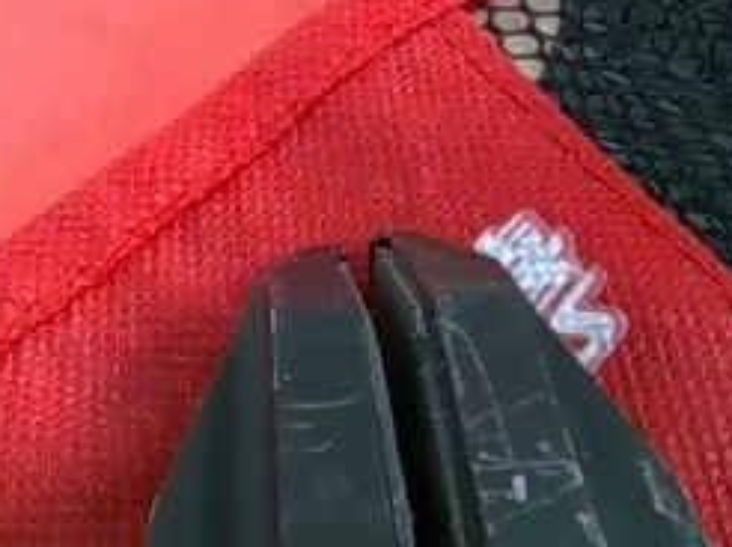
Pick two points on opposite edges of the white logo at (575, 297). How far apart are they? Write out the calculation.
True size ≈ 1.5 cm
Edges: (506, 224), (618, 343)
Apparent size = √((618 - 506)² + (343 - 224)²) = 163 px
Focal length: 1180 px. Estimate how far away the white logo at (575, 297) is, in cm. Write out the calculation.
Depth = focal length · true size / apparent size = 1180 · 1.5 / 163 = 10.9 cm
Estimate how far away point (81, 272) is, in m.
0.103
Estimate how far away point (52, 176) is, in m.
0.116
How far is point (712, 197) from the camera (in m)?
0.116
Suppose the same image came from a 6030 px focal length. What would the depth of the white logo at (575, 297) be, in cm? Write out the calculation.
Depth = focal length · true size / apparent size = 6030 · 1.5 / 163 = 55.5 cm
